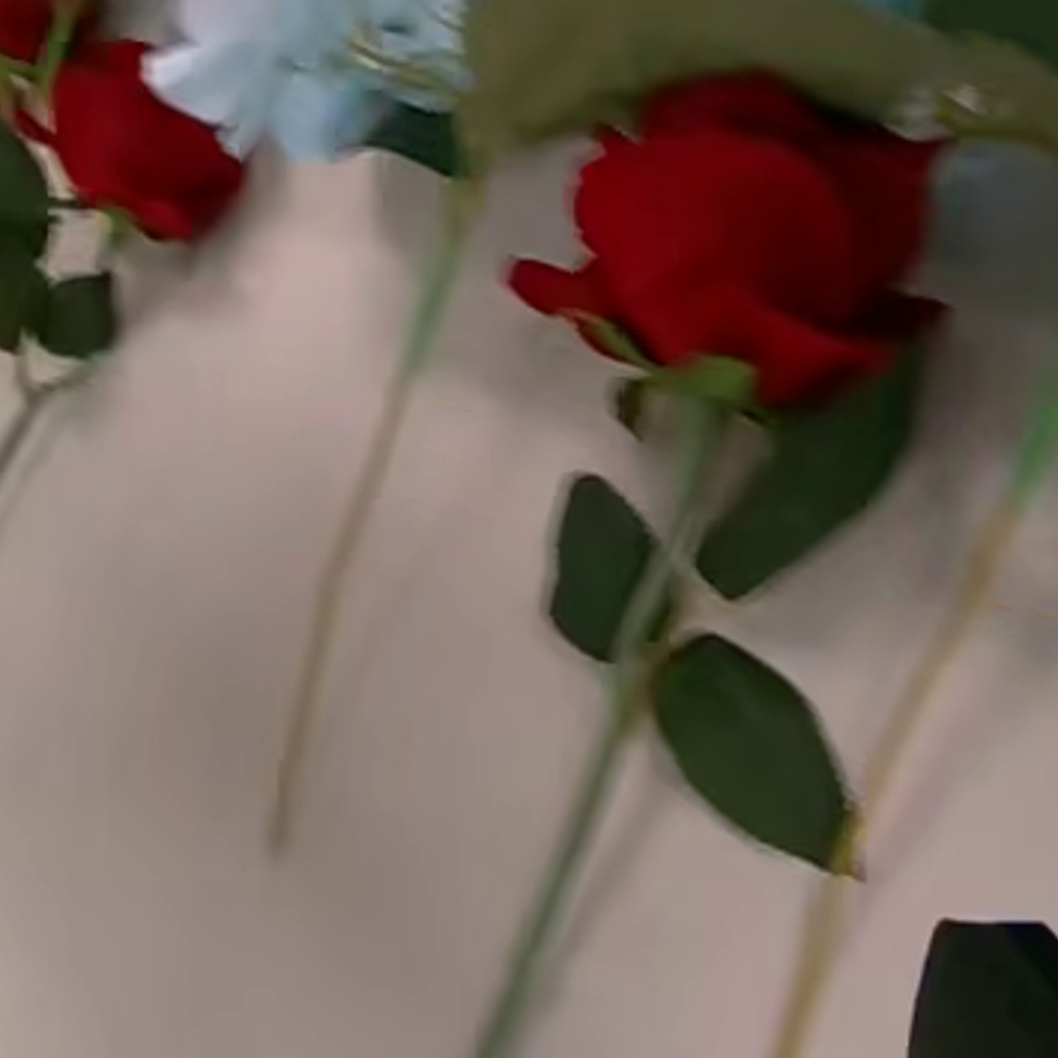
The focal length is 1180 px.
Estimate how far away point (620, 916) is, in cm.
26.5
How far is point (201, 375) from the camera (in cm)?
42.2
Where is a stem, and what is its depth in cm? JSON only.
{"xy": [629, 679], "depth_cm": 27.2}
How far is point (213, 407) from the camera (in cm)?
41.2
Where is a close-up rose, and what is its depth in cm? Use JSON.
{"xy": [769, 228], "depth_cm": 22.9}
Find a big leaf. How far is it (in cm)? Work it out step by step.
Location: (742, 739)
Edge pixels: (707, 803), (806, 703)
Size in the image = √((806 - 707)² + (803 - 703)²) = 141 px
Physical size ≈ 3.1 cm
Depth = focal length × physical size / size in the image = 1180 × 3.1 / 141 = 25.9 cm
